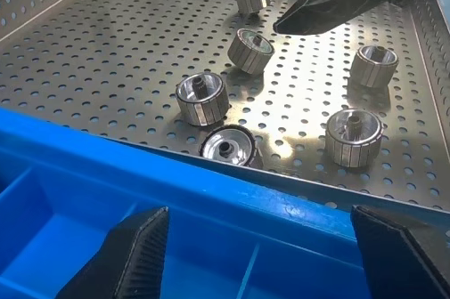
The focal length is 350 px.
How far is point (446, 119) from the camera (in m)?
0.27
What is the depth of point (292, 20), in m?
0.20
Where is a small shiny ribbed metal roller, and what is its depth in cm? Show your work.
Pixel: (250, 51)
Edges: (233, 41), (267, 62)
Apparent size = √((267 − 233)² + (62 − 41)²) = 40 px
Physical size ≈ 3.5 cm
Distance = focal length × physical size / apparent size = 350 × 3.5 / 40 = 30.6 cm
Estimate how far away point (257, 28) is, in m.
0.38
